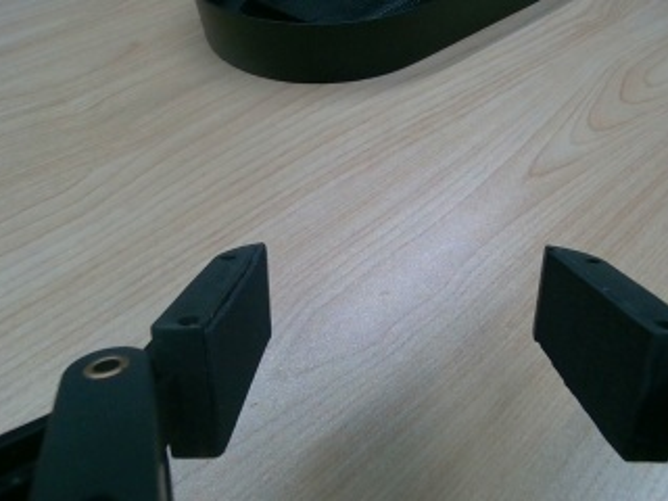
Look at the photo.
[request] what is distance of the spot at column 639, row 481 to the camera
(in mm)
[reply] 114 millimetres
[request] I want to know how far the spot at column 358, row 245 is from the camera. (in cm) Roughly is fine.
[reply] 17 centimetres
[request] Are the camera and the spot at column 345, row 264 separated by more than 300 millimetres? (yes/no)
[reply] no
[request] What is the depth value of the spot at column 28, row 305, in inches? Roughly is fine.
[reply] 6 inches
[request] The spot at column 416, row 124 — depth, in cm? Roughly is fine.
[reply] 21 centimetres
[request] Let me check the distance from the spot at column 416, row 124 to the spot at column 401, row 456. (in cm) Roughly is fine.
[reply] 15 centimetres
